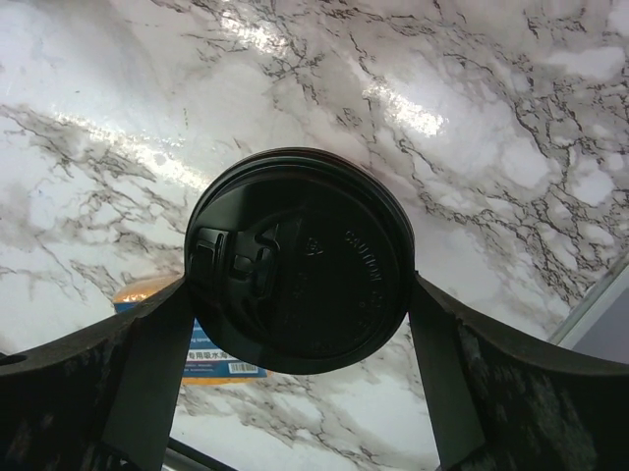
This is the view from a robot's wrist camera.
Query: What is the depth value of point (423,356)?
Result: 13.0 centimeters
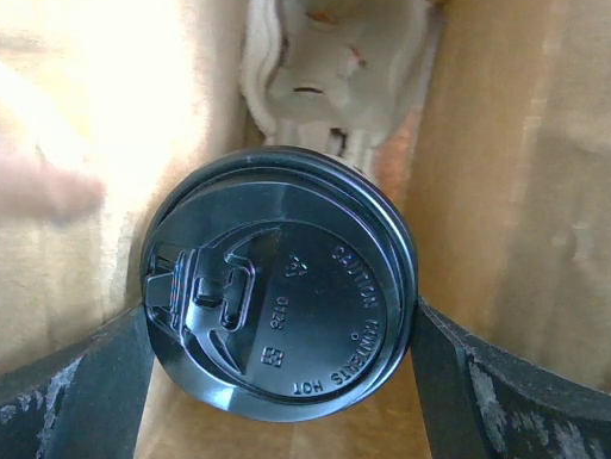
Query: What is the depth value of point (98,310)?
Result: 12.2 centimeters
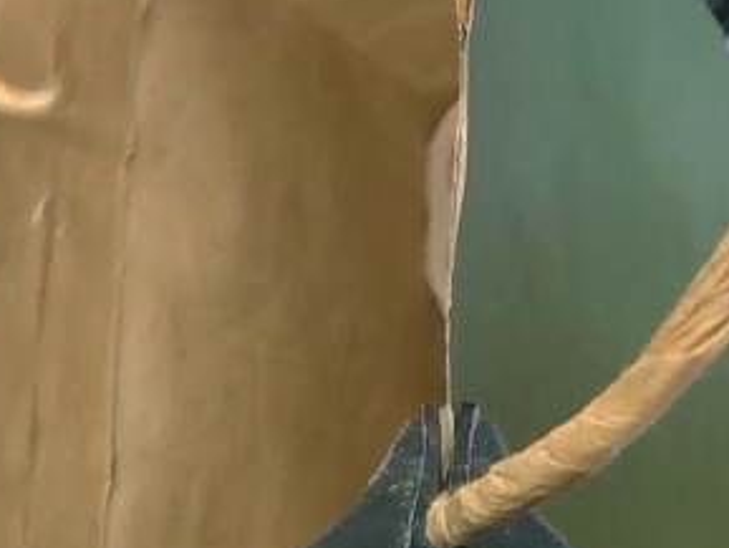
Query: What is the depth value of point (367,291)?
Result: 31.1 centimeters
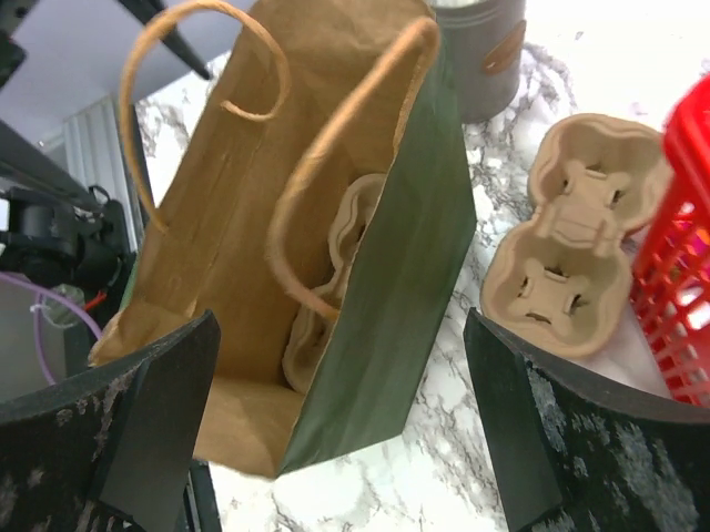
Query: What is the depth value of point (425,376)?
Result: 41.6 centimeters
